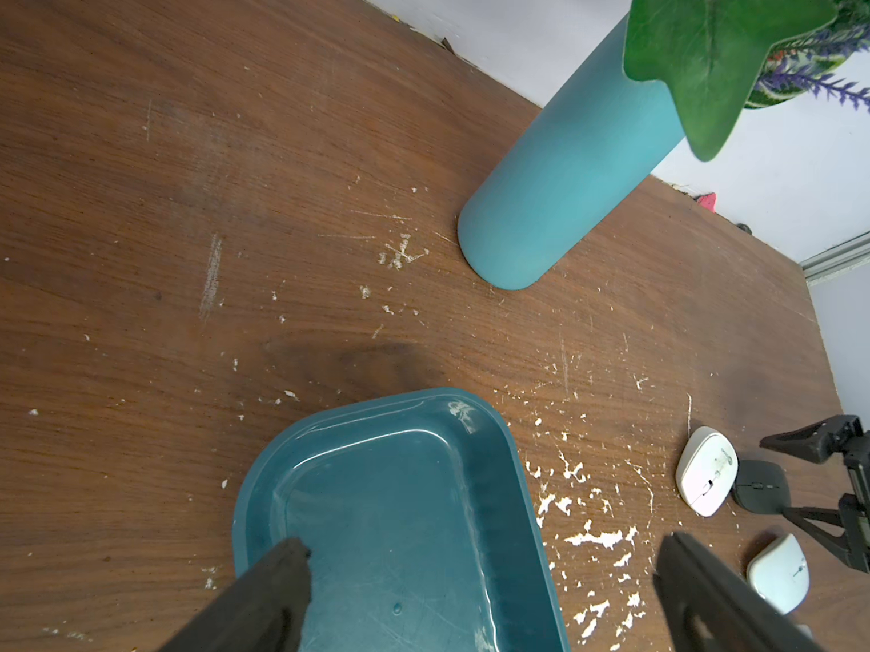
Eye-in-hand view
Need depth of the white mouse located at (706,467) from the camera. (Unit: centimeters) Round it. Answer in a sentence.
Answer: The range from the camera to the white mouse located at (706,467) is 41 centimeters.
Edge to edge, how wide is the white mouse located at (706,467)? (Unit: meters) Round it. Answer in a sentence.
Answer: The white mouse located at (706,467) measures 0.06 meters across.
